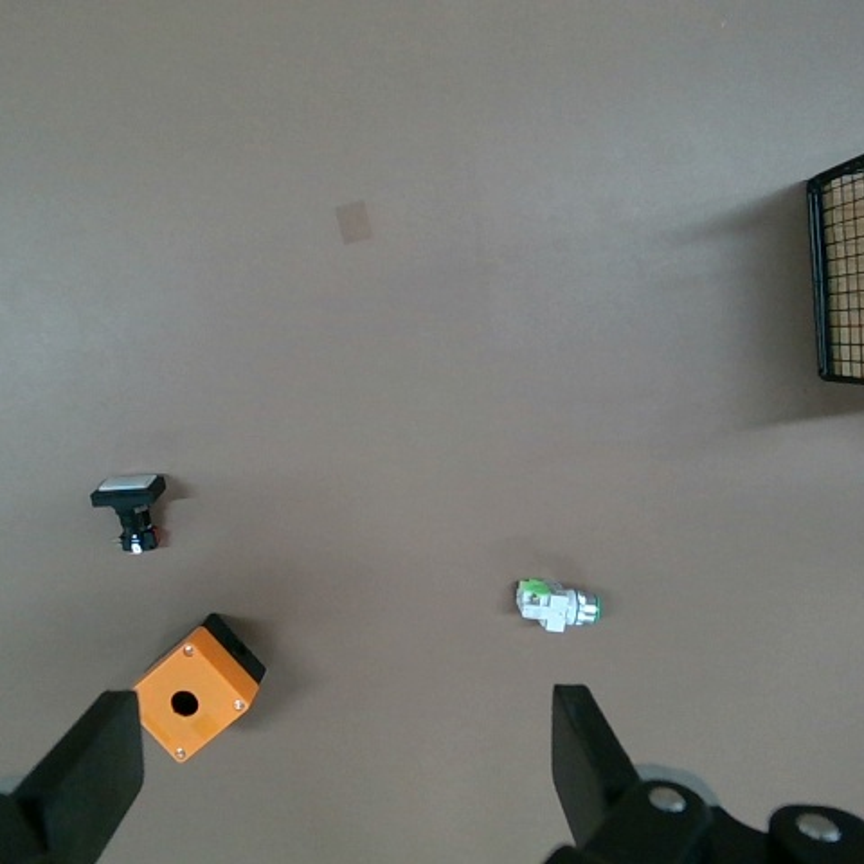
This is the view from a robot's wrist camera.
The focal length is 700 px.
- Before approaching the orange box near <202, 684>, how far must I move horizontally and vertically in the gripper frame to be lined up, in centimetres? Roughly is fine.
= 14 left / 16 down
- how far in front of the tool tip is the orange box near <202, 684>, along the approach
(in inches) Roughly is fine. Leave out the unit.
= 14
